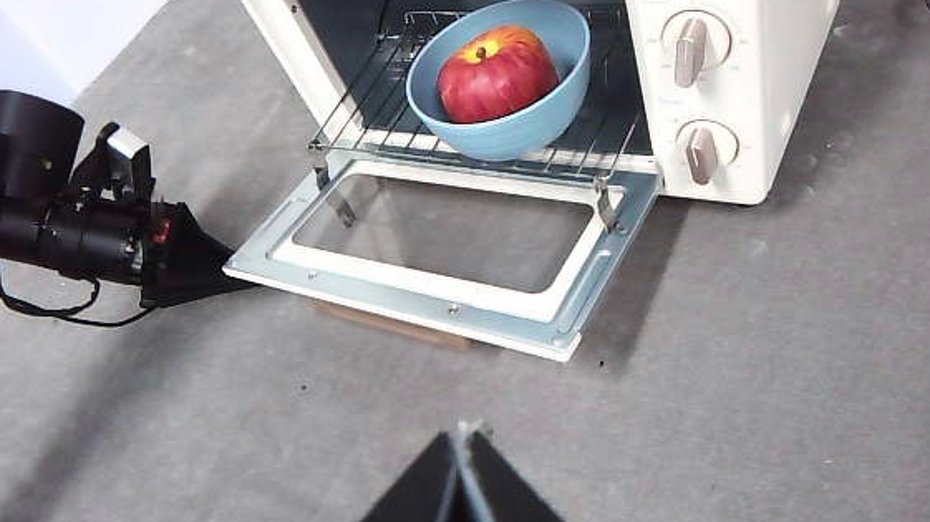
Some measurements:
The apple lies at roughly 44.5 cm from the camera.
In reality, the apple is 7.2 cm wide.
